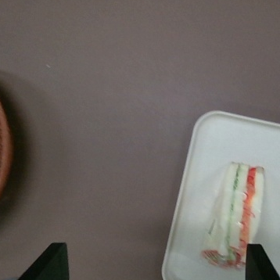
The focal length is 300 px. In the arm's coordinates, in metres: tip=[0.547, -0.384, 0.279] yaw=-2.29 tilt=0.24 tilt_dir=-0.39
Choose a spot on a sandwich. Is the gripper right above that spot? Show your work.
Sandwich: at (238, 215)
Spot straight below the gripper: (187, 197)
Error right in the image ≈ 0.068 m
Error up in the image ≈ -0.022 m
Image right, in the arm's axes = (cos(yaw), sin(yaw)) = (cos(-2.29), sin(-2.29)) = (-0.659, -0.752)
Image up, in the arm's axes = (-sin(yaw), cos(yaw)) = (0.752, -0.659)
Move = error right · image right + error up · image up = 0.068 · (-0.659, -0.752) + (-0.022) · (0.752, -0.659) = (-0.061, -0.037) m
Target = tip + move = (0.547, -0.384) + (-0.061, -0.037) = (0.486, -0.421) m
Distance to move = √((-0.061)² + (-0.037)²) = 0.071 m
Lined up (within 0.02 m)? 0.071 ≥ 0.02, so no
